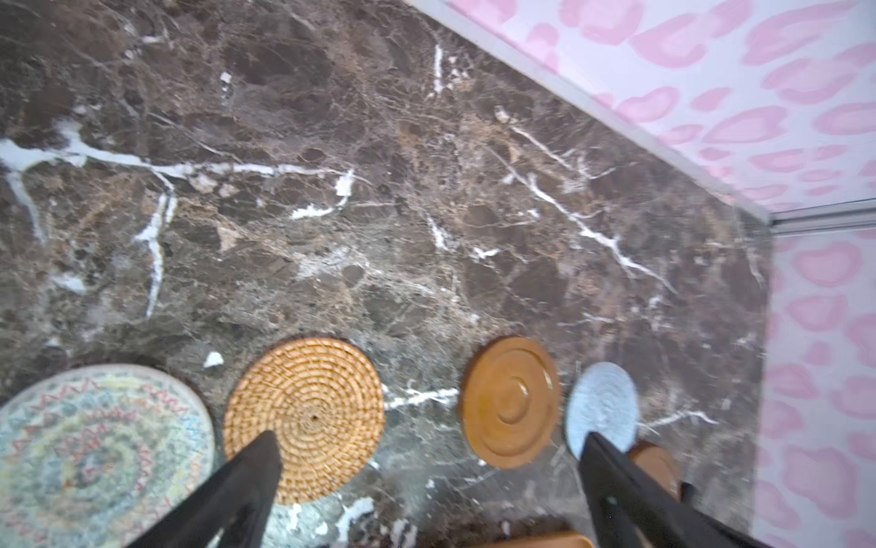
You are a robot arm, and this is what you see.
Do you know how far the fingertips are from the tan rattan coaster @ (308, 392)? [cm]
14.9 cm.
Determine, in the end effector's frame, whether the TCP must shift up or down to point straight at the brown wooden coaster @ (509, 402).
Down.
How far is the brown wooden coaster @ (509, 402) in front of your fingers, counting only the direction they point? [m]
0.138 m.
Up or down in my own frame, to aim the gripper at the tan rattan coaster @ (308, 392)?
Down.
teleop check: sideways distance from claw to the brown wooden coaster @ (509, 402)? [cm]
Right: 7.5 cm.
